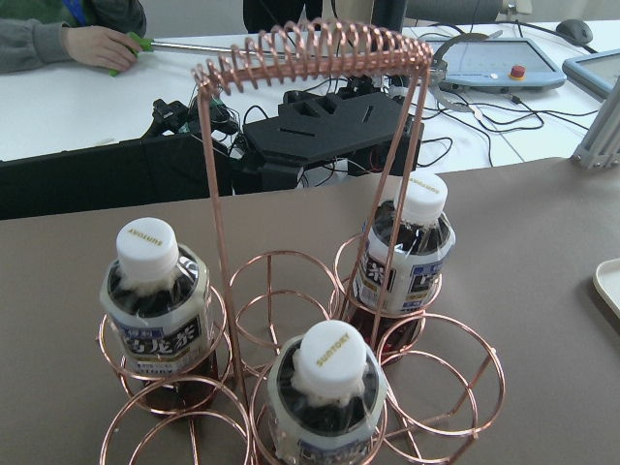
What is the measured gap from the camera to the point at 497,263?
52.6 cm

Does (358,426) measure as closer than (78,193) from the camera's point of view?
Yes

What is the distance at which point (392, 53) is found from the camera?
163mm

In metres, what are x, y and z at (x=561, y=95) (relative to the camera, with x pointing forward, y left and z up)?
(1.010, -0.563, 0.314)

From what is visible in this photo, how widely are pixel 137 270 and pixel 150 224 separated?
26 mm

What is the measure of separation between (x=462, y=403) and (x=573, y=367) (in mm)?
126

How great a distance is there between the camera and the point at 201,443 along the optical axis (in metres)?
0.374

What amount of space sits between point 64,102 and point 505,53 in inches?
38.32

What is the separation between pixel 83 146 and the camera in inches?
31.23

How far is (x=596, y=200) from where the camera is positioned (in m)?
0.612

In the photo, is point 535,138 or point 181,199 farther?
point 535,138

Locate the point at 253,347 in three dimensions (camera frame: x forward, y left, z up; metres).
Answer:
(0.436, 0.055, -0.109)

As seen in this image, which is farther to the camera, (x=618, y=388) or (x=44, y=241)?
(x=44, y=241)

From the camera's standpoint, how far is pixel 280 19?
1288 mm

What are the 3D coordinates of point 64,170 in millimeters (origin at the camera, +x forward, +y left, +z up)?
(549, 300, 78)

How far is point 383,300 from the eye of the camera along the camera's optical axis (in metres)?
0.320

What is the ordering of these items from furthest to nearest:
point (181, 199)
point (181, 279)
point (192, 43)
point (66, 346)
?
point (192, 43) → point (181, 199) → point (66, 346) → point (181, 279)

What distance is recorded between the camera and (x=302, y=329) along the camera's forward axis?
1.483 ft

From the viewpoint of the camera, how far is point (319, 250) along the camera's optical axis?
52.3 centimetres

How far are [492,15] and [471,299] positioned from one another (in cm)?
176.1

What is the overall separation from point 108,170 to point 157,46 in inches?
21.09

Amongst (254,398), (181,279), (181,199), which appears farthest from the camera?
(181,199)

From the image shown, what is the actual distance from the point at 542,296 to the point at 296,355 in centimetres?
36.5
